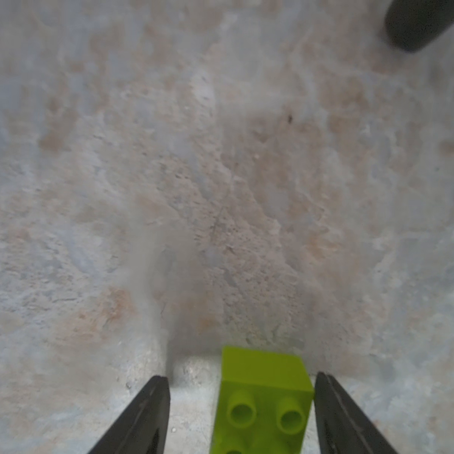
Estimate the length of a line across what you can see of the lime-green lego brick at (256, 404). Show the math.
True size ≈ 3.0 cm
Endpoints: (218, 400), (309, 411)
Size in pixels = √((309 − 218)² + (411 − 400)²) = 92 px
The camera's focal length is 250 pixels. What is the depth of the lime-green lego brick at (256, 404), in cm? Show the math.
Depth = focal length × true size / size in pixels = 250 × 3.0 / 92 = 8.2 cm
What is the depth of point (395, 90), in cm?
8.9
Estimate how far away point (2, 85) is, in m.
0.084
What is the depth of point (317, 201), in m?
0.094
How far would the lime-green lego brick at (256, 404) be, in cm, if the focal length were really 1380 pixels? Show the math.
Depth = focal length × true size / size in pixels = 1380 × 3.0 / 92 = 45.0 cm
